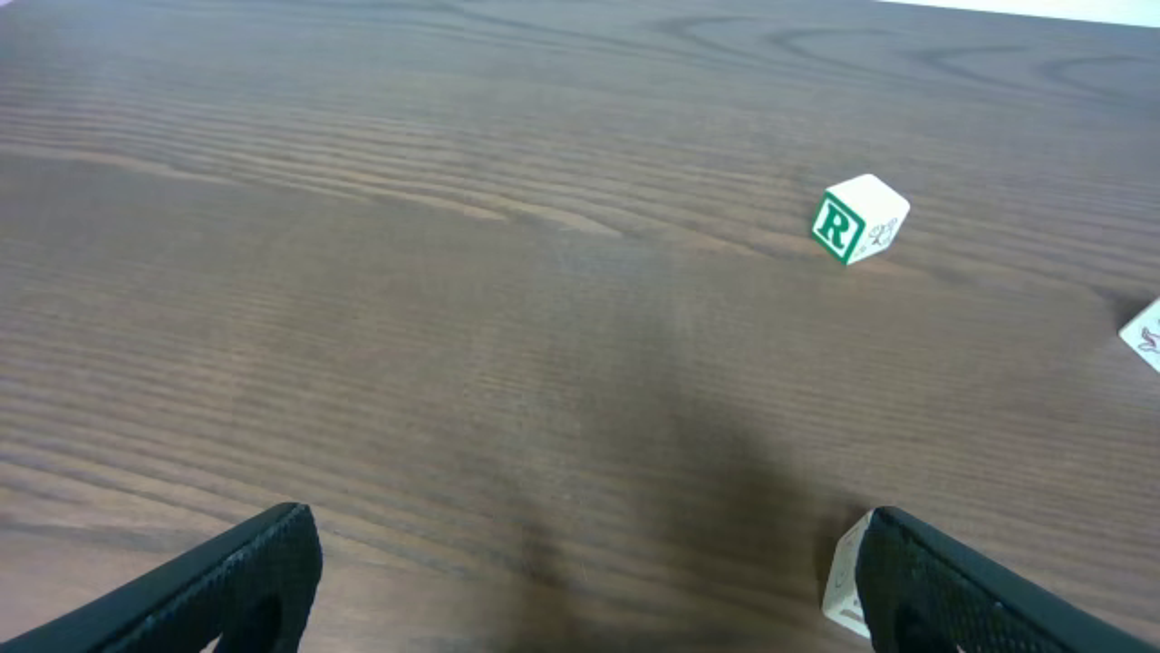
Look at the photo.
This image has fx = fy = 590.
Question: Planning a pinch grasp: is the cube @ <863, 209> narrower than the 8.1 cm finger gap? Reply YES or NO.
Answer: YES

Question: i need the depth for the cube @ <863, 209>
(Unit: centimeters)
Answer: 28.4 cm

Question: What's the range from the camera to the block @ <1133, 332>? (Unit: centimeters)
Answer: 26.9 cm

